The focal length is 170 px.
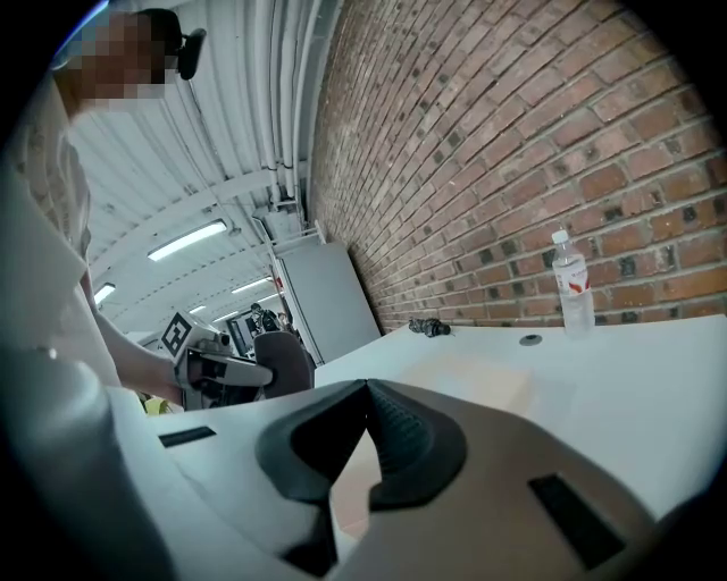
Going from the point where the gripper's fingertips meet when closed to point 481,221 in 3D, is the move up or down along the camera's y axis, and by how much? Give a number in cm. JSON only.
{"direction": "up", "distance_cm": 27.0}

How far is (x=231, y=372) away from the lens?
174 millimetres

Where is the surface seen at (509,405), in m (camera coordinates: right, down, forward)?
(0.241, 0.186, 0.206)

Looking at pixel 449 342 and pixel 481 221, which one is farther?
pixel 449 342

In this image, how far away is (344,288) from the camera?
1333 mm

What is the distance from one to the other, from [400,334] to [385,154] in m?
0.889

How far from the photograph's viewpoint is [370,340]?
1330 millimetres

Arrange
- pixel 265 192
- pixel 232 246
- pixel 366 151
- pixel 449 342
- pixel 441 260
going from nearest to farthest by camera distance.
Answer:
1. pixel 449 342
2. pixel 441 260
3. pixel 366 151
4. pixel 265 192
5. pixel 232 246

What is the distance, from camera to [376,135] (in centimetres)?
63.3

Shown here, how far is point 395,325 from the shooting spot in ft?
3.952

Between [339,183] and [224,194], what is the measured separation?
1.563 metres

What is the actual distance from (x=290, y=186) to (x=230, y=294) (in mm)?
3118

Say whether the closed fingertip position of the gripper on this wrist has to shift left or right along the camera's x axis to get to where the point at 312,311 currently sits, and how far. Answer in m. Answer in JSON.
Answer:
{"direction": "left", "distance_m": 0.379}

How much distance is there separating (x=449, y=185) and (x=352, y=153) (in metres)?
0.727

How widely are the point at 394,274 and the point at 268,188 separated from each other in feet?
8.007

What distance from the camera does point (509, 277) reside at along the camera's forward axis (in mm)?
407

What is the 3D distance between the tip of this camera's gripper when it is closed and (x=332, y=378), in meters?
0.648

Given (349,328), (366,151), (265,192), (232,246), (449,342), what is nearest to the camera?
(449,342)

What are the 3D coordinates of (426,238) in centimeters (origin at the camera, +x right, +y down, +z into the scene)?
(24.8, -22.9, 66.0)

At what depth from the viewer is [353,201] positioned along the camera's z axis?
3.589 feet

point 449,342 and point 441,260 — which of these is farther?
point 441,260

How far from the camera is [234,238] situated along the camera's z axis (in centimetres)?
278.3

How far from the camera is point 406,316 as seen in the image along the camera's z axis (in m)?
1.033

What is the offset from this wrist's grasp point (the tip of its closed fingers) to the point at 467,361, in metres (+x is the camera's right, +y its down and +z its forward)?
(0.276, 0.123, 0.292)

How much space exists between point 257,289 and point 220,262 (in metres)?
1.032

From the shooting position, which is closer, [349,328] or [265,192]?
[349,328]

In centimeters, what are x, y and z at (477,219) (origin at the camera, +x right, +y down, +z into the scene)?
(33.4, -22.6, 43.5)
